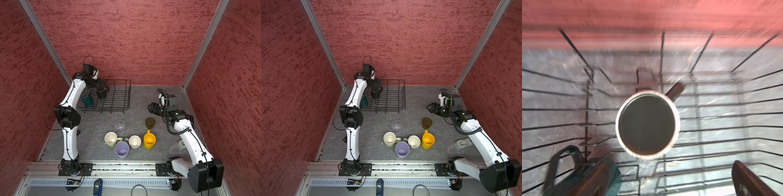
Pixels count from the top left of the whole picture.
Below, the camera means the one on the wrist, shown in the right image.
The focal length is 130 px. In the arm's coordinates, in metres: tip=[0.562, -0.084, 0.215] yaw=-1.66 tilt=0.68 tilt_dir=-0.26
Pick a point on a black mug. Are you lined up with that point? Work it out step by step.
Black mug: at (647, 122)
Going straight down, the gripper lands at: (663, 149)
Offset right in the image ≈ -0.020 m
Offset up in the image ≈ 0.032 m
Image right, in the arm's axes = (cos(yaw), sin(yaw)) = (cos(-1.66), sin(-1.66)) = (-0.089, -0.996)
Image up, in the arm's axes = (-sin(yaw), cos(yaw)) = (0.996, -0.089)
Move = offset right · image right + offset up · image up = -0.020 · (-0.089, -0.996) + 0.032 · (0.996, -0.089) = (0.034, 0.017) m
Goal = tip + move = (0.562, -0.084) + (0.034, 0.017) = (0.596, -0.067) m
Distance to move = √(0.034² + 0.017²) = 0.038 m
Lined up (within 0.02 m)? 0.038 ≥ 0.02, so no
